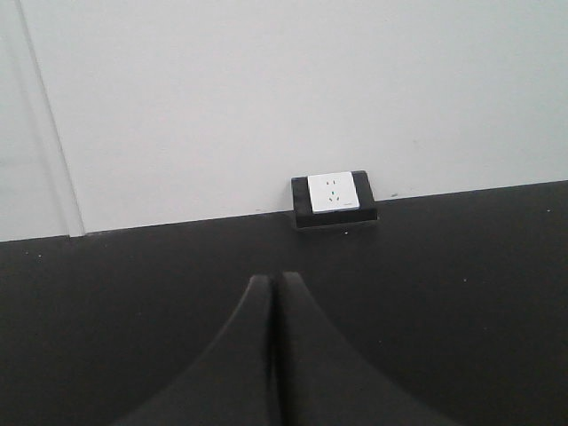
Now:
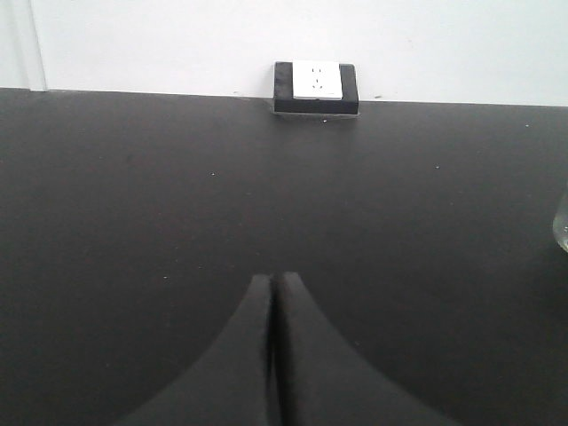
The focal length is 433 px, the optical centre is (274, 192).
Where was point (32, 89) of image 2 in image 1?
[71, 235]
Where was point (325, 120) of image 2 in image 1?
[346, 231]
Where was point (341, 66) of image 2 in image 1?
[353, 174]
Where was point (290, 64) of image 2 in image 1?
[305, 179]
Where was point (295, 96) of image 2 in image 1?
[315, 211]
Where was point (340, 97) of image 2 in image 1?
[357, 206]
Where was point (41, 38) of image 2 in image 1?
[76, 190]
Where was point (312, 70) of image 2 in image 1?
[327, 183]
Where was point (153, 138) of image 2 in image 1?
[186, 279]
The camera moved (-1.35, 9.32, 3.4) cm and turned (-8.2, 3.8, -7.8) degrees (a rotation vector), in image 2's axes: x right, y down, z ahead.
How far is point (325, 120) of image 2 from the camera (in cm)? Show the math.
Same point in image 1: (346, 231)
Lens distortion: small
Without the rotation = (346, 231) rotated by (8.2, -3.8, 7.8) degrees = (315, 176)
Shift in y = 176 - 120 = 56 px
Pixels from centre = 176 - 192 = -16 px
Depth = (focal length * move down - pixels from centre * move ahead) / shift = (433 * 9.32 - (-16) * 3.4) / 56 = (4035.56 - (-54.4)) / 56 = 4089.96 / 56 = 73.0 cm
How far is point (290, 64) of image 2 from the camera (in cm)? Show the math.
Same point in image 1: (305, 179)
Lens distortion: small
Without the rotation = (305, 179) rotated by (8.2, -3.8, 7.8) degrees = (282, 119)
Shift in y = 119 - 64 = 55 px
Pixels from centre = 119 - 192 = -73 px
Depth = (focal length * move down - pixels from centre * move ahead) / shift = (433 * 9.32 - (-73) * 3.4) / 55 = (4035.56 - (-248.2)) / 55 = 4283.76 / 55 = 77.9 cm
